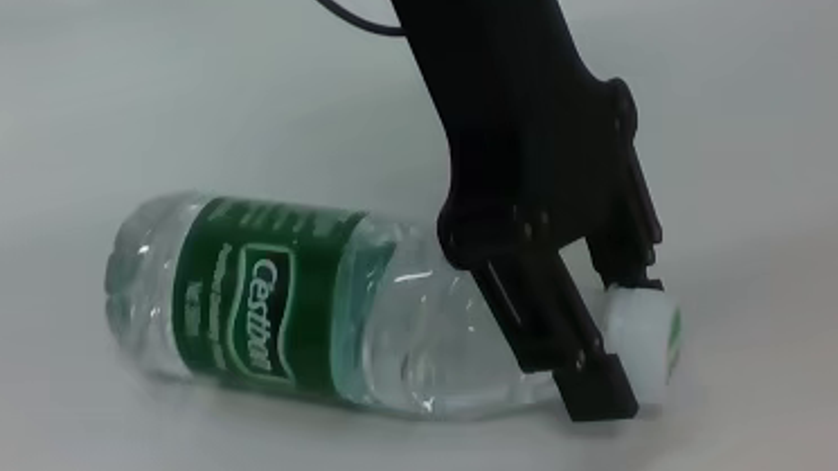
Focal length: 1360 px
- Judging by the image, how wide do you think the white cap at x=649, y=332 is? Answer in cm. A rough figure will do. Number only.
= 2
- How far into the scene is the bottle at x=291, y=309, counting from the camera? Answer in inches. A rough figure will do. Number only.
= 16
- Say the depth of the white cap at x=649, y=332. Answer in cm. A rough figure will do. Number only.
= 40
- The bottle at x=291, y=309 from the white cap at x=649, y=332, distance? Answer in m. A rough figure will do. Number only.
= 0.11
